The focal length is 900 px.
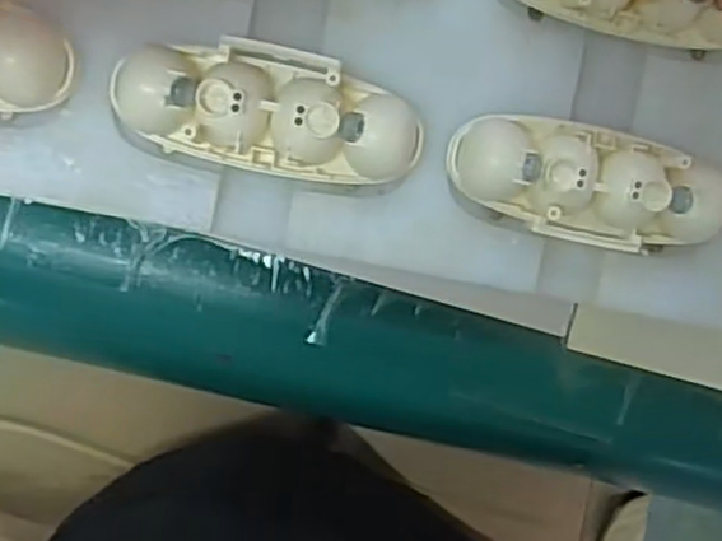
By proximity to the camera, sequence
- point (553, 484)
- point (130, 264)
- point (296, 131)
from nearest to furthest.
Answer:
1. point (296, 131)
2. point (130, 264)
3. point (553, 484)

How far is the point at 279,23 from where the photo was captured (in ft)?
0.651

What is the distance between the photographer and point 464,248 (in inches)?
8.07

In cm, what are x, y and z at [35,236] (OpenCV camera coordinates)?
(-7.6, -0.8, 21.8)

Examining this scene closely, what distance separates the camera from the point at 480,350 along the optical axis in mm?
226

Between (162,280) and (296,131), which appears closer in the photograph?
(296,131)

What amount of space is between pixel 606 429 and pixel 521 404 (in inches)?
0.95

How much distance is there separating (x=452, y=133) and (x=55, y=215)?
9.5 centimetres

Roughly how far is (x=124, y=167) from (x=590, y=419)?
129 millimetres

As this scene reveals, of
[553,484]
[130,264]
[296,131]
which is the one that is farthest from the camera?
[553,484]

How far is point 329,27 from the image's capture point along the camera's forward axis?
197 mm

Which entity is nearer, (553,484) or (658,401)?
(658,401)

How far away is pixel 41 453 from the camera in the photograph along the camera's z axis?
0.372 m

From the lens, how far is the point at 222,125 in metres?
0.186

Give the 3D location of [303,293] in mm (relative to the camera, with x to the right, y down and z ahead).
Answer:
(-14, 6, 222)

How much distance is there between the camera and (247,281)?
222 mm

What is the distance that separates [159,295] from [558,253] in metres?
0.095

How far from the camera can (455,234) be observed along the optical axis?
20.5cm

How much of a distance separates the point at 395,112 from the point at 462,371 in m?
0.073

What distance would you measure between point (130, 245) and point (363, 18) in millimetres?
77

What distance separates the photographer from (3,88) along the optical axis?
0.604 ft

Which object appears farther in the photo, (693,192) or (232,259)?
(232,259)

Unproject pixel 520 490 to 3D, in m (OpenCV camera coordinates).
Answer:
(0.070, 0.096, 0.389)
